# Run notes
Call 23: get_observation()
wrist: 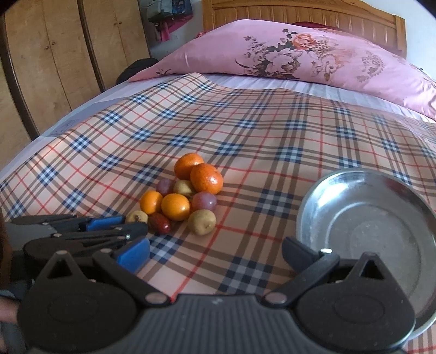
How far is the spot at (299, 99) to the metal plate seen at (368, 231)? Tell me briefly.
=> About 38.2 centimeters, straight-line.
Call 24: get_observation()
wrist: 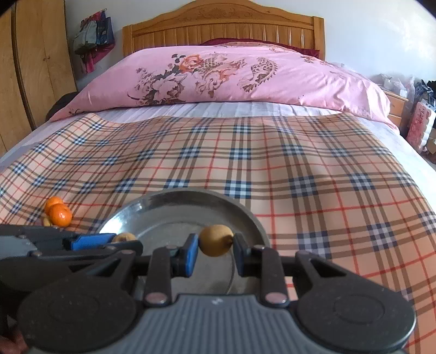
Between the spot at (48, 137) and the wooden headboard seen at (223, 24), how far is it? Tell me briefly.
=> Somewhere around 174.6 centimeters.
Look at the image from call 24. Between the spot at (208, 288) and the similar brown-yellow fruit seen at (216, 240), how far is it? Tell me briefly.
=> Roughly 9.5 centimeters in a straight line.
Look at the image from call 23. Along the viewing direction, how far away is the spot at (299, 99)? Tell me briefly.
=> About 44.4 centimeters from the camera.
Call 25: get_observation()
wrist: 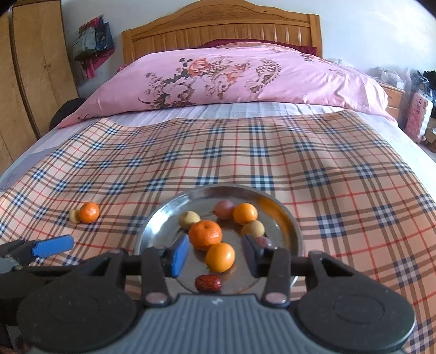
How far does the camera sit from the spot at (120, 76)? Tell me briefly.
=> Roughly 74.8 centimeters.
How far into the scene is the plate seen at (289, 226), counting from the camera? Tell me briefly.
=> The plate seen at (289, 226) sits about 25.6 centimeters away.
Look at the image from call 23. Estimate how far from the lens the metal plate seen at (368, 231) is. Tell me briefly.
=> 18.4 centimeters.
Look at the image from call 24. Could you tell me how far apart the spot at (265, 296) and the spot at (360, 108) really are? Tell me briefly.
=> About 94.8 centimeters apart.
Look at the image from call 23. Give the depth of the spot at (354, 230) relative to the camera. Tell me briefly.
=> Maybe 19.0 centimeters.
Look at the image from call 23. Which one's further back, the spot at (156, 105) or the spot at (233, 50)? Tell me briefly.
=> The spot at (233, 50) is the more distant one.
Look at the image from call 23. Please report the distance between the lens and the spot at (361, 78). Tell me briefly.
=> Depth: 51.3 centimeters.
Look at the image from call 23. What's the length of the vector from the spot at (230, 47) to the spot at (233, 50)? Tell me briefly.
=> About 2.4 centimeters.
